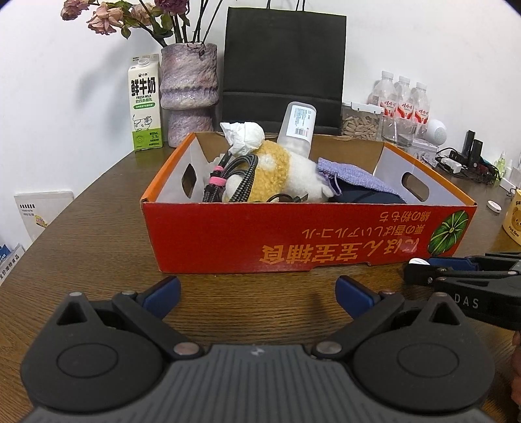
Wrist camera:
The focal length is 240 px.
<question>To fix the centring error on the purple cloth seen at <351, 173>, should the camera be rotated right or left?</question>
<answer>right</answer>
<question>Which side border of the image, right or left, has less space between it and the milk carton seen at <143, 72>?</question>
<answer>left</answer>
